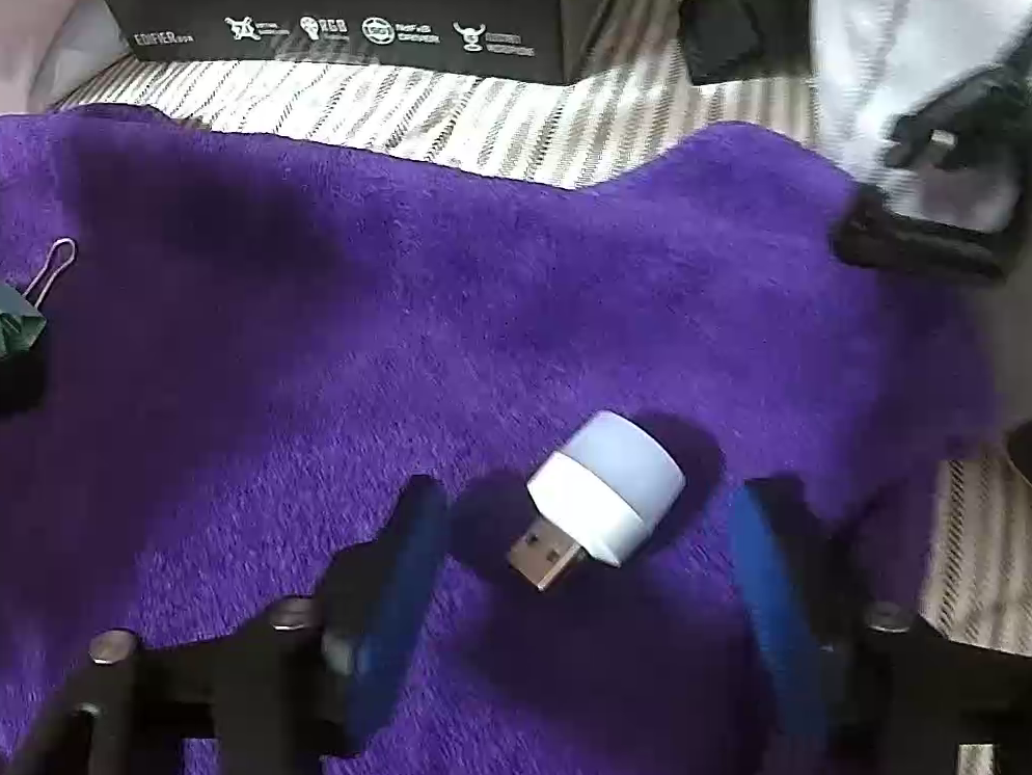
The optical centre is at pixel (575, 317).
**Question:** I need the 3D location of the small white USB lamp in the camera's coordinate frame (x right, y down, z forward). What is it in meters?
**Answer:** (0.002, 0.030, 0.109)

